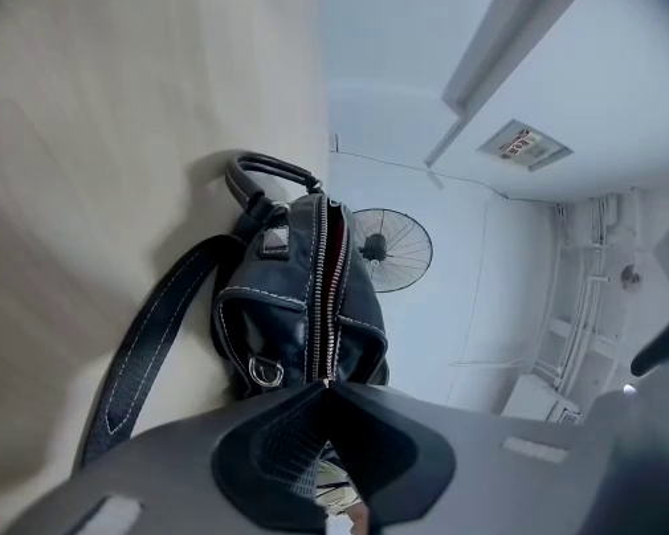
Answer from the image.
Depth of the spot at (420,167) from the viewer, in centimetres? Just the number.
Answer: 151.5
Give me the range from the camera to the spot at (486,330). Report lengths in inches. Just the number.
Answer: 64.3
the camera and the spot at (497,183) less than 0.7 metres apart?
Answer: no
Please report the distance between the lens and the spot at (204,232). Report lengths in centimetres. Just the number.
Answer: 13.7
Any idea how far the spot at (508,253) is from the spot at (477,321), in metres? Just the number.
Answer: 0.705
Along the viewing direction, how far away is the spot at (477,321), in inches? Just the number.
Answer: 64.3
